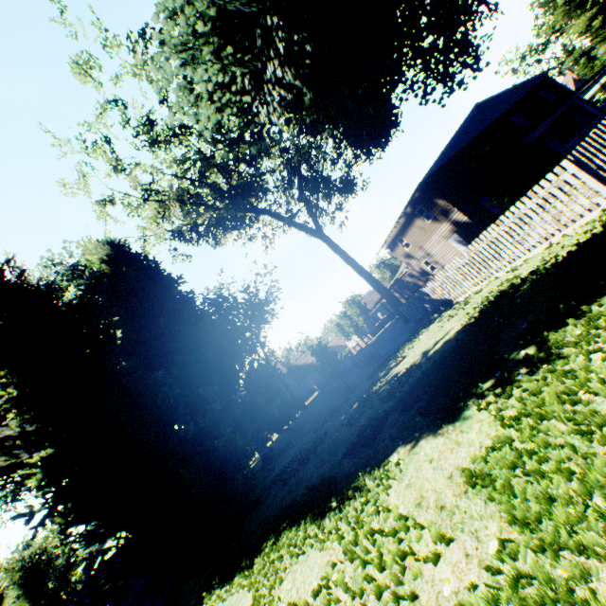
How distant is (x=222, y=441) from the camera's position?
46.7ft

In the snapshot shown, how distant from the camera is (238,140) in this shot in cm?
1841

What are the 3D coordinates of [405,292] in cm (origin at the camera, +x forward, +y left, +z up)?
(3744, -1269, 135)

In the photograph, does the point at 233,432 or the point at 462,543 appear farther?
the point at 233,432

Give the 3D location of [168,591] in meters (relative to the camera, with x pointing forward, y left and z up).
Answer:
(9.66, 4.30, -9.20)

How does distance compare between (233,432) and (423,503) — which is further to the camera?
(233,432)

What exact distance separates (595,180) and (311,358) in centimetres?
6372

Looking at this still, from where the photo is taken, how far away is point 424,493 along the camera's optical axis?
10.9ft

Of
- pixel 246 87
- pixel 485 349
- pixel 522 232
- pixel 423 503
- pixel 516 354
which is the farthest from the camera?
pixel 246 87

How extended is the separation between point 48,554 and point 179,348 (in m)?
75.9

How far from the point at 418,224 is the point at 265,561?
28262 mm

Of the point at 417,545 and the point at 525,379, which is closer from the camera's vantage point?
the point at 417,545

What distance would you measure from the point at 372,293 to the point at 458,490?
74734 millimetres

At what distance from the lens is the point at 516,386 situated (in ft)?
11.5

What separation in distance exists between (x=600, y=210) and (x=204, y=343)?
23.2 metres

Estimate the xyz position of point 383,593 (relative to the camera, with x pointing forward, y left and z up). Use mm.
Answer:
(2621, -692, -2511)

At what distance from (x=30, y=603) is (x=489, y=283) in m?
34.3

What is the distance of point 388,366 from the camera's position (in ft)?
40.6

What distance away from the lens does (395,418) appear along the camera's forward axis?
20.4 ft

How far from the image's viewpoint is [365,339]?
1857 inches

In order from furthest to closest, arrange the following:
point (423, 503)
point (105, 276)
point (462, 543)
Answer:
1. point (105, 276)
2. point (423, 503)
3. point (462, 543)

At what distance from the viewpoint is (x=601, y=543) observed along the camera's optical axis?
158 cm

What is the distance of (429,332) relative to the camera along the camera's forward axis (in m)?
11.2
